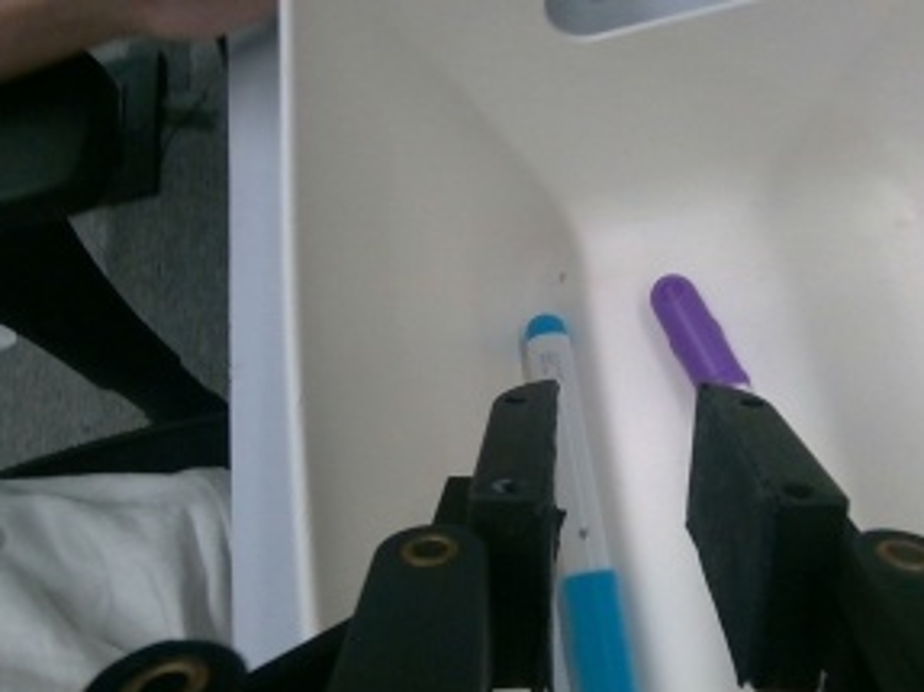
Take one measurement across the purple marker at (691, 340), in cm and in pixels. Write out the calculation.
Physical size ≈ 1.7 cm
Edge pixels: (675, 350), (719, 324)
Size in the image = √((719 - 675)² + (350 - 324)²) = 51 px
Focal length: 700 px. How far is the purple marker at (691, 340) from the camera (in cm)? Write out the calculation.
Depth = focal length · physical size / size in the image = 700 · 1.7 / 51 = 23.3 cm
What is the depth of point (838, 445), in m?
0.221
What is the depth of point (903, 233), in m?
0.239
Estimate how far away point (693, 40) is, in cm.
19.5
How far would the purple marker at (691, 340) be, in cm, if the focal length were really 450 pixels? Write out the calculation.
Depth = focal length · physical size / size in the image = 450 · 1.7 / 51 = 15.0 cm
